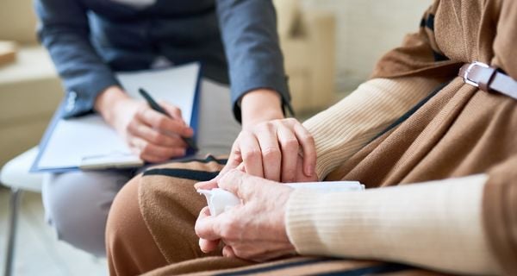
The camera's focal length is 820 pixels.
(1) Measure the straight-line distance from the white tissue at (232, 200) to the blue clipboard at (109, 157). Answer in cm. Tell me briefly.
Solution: 35.0 cm or so.
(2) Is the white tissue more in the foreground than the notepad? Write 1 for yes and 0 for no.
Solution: 1
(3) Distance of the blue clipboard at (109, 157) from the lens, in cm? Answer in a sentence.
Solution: I'd estimate 121.3 cm.
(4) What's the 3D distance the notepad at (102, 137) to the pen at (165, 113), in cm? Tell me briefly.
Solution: Estimated: 11.4 cm.
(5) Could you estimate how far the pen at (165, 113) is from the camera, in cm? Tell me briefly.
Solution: About 123.5 cm.
